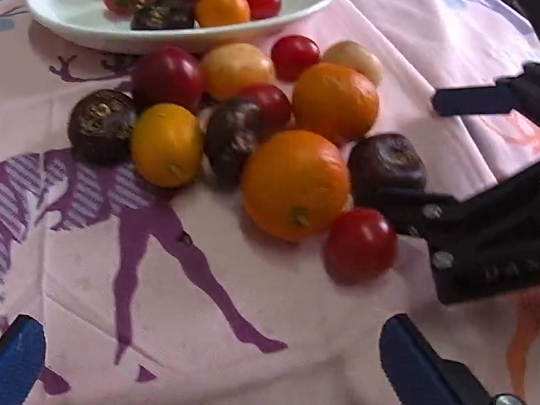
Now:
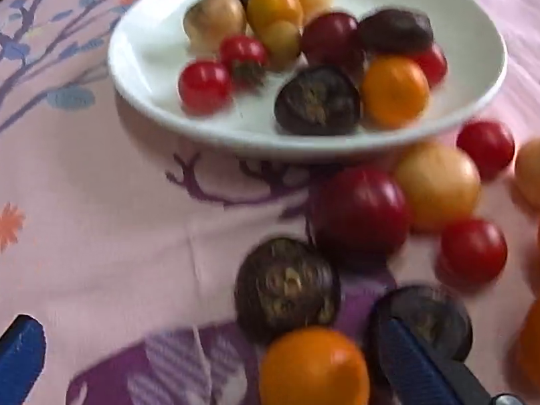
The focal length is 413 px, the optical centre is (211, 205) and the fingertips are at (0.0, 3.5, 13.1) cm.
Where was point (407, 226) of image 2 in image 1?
[201, 89]
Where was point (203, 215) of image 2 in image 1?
[65, 87]
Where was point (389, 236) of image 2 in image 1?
[181, 91]
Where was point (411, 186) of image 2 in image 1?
[210, 64]
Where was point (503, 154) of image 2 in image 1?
[308, 58]
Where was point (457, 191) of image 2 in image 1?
[247, 68]
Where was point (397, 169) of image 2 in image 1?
[204, 55]
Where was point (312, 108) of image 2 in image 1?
[155, 20]
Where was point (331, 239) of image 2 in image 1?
[141, 93]
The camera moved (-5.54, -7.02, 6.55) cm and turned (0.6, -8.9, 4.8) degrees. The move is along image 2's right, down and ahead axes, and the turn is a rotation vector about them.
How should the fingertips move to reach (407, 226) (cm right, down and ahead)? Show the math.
Same point in image 1: (201, 89)
Lens distortion: too large to triangulate
Estimated depth ≈ 14.9 cm
Right of the camera ≈ 7.7 cm
Down from the camera ≈ 0.8 cm
Offset = (right, down, depth) − fingertips = (7.7, 0.8, 14.9) − (0.0, 3.5, 13.1) = (7.7, -2.7, 1.8) cm
Between the fingers? no
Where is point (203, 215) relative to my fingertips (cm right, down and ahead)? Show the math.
Same point in image 1: (65, 87)
Lens distortion: too large to triangulate
Estimated depth ≈ 19.1 cm
Right of the camera = (x − centre x) × depth / focal length = (203 − 211) × 19.1 / 413 = -0.4 cm
Down from the camera = (y − centre y) × depth / focal length = (215 − 205) × 19.1 / 413 = 0.5 cm
Offset = (right, down, depth) − fingertips = (-0.4, 0.5, 19.1) − (0.0, 3.5, 13.1) = (-0.4, -3.0, 6.0) cm
Between the fingers? no
